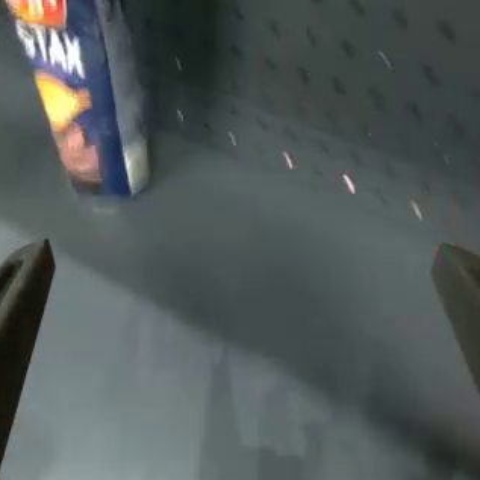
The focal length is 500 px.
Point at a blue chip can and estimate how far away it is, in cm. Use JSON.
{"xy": [73, 31], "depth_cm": 27.0}
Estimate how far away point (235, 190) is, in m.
0.406
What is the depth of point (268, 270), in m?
0.366
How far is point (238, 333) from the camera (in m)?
0.343
